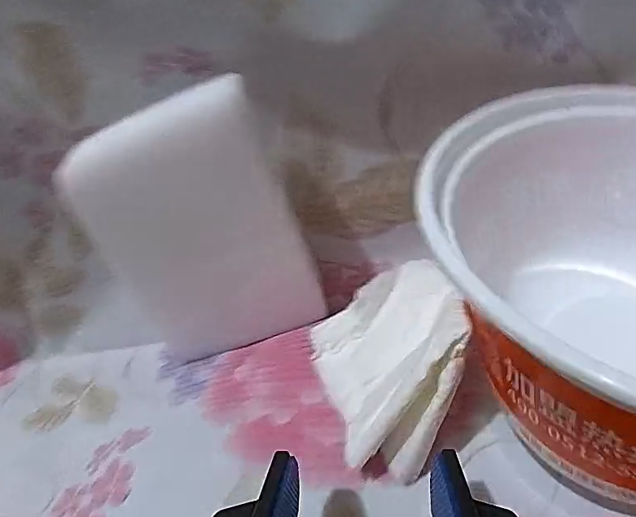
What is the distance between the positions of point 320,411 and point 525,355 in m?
0.09

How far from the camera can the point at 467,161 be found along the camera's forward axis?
0.14 m

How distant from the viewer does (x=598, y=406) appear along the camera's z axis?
8.1 centimetres

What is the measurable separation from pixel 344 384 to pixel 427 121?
10.3 cm

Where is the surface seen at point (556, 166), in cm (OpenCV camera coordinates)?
(8.3, -3.5, 16.3)

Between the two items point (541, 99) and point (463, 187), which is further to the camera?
point (541, 99)

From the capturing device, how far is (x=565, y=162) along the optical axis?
0.534 feet

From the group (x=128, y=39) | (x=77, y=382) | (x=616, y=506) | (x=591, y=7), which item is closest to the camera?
(x=616, y=506)

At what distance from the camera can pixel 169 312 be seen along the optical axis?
0.642 ft

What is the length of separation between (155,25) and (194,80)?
1.03 inches

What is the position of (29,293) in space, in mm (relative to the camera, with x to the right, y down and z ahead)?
(-151, 13, 233)

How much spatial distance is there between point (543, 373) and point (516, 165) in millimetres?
86

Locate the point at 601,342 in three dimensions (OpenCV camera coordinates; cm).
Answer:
(10.2, 2.7, 15.9)

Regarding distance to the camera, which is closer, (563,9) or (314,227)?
(563,9)

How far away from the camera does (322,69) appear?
0.17m

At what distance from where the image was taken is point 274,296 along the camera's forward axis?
194mm

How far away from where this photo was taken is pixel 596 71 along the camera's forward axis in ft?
0.52

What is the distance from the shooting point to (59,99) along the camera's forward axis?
17.4cm

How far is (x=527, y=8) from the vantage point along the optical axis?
14.8cm

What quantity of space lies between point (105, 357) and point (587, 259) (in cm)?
22.7

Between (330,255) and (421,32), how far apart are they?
0.10 meters

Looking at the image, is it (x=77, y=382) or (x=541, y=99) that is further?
(x=77, y=382)

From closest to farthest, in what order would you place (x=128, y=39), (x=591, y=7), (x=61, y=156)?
1. (x=591, y=7)
2. (x=128, y=39)
3. (x=61, y=156)
